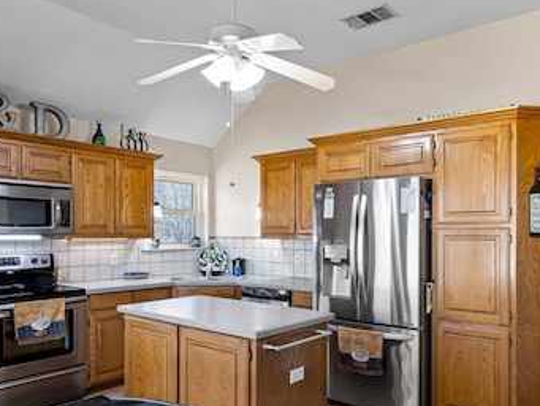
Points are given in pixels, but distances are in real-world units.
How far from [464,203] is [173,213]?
335 cm

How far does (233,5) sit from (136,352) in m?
2.41

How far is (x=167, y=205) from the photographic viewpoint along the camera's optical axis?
5.44 m

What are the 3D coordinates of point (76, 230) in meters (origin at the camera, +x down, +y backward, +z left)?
(0.26, -4.23, 1.68)

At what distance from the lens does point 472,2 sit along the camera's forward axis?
3.45 meters

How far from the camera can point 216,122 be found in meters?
5.51

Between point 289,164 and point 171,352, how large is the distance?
8.30 ft

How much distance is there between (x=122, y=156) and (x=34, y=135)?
805 millimetres

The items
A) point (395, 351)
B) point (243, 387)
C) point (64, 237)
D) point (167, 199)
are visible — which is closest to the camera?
point (243, 387)

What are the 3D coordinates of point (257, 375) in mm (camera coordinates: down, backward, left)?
(847, -2264, 60)

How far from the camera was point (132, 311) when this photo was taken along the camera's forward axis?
9.35 feet

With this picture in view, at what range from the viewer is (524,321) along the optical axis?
2913mm

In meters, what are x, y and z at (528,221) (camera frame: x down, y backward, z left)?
(0.12, -2.95, -1.65)

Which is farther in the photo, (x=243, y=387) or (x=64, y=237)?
(x=64, y=237)

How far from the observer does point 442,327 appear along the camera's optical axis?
318 cm

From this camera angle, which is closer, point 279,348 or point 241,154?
point 279,348

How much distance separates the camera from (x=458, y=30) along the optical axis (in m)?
3.85

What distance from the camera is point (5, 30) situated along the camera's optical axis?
3.64m

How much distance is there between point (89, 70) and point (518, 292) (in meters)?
3.79

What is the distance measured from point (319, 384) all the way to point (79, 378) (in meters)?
2.19

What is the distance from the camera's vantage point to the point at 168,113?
509 centimetres

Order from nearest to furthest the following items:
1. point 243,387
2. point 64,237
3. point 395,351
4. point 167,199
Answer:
1. point 243,387
2. point 395,351
3. point 64,237
4. point 167,199

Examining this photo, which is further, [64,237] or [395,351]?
[64,237]
